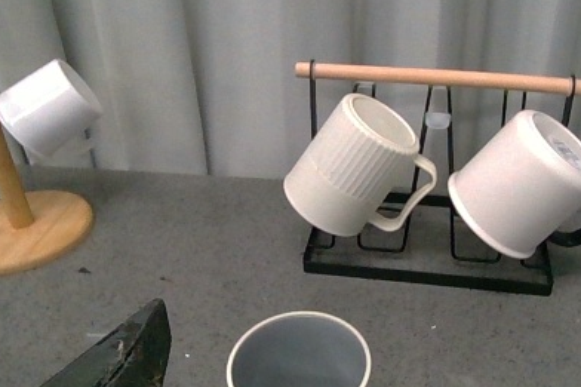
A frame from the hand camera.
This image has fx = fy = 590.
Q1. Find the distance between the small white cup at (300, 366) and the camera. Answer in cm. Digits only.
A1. 39.0

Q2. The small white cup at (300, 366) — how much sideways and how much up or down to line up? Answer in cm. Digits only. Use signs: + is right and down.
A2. -4.3, 23.1

